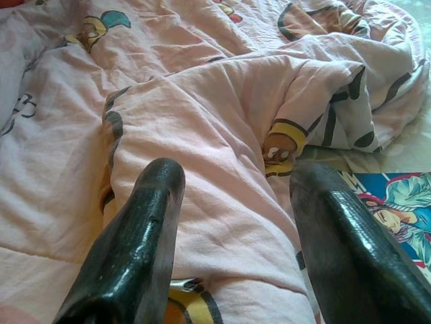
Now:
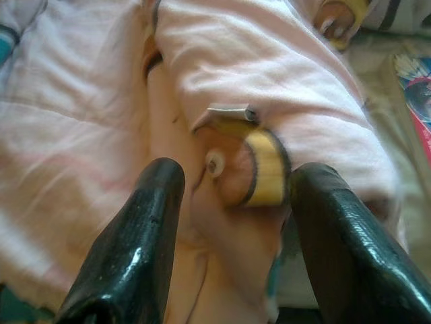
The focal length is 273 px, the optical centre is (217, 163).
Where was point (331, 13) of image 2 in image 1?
[276, 142]
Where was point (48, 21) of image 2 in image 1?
[11, 142]
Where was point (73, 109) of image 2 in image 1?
[23, 243]
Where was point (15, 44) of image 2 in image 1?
out of view
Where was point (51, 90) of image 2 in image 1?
[3, 222]
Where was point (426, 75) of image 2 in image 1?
[365, 191]
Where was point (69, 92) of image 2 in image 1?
[23, 222]
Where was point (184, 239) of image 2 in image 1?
out of view
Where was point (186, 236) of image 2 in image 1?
out of view
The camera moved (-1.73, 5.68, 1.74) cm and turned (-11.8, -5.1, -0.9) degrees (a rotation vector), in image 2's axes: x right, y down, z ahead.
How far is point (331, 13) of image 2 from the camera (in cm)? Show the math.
Same point in image 1: (276, 142)
Lens distortion: small
With the camera's turn undone = (276, 142) rotated by (11.8, 5.1, 0.9) degrees = (306, 84)
Shift in y = 84 - 13 = 71 px
Pixels from centre = 84 - 163 = -79 px
Depth = (focal length * move down - pixels from centre * move ahead) / shift = (273 * 5.68 - (-79) * 1.74) / 71 = (1550.64 - (-137.46)) / 71 = 1688.1 / 71 = 23.8 cm
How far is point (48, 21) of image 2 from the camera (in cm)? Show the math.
Same point in image 1: (11, 142)
Lens distortion: small
With the camera's turn undone = (11, 142) rotated by (11.8, 5.1, 0.9) degrees = (41, 84)
Shift in y = 84 - 21 = 63 px
Pixels from centre = 84 - 163 = -79 px
Depth = (focal length * move down - pixels from centre * move ahead) / shift = (273 * 5.68 - (-79) * 1.74) / 63 = (1550.64 - (-137.46)) / 63 = 1688.1 / 63 = 26.8 cm
